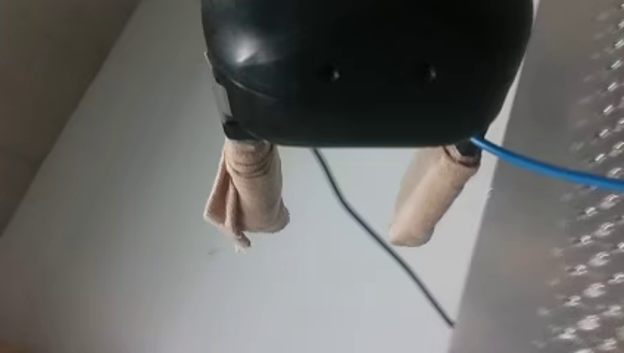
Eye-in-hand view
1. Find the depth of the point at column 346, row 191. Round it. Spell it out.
One hundred twenty-four centimetres.
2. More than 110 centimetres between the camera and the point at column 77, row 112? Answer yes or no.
Yes.
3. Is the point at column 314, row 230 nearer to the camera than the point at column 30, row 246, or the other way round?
The point at column 314, row 230.
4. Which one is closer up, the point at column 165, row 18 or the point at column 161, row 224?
The point at column 161, row 224.
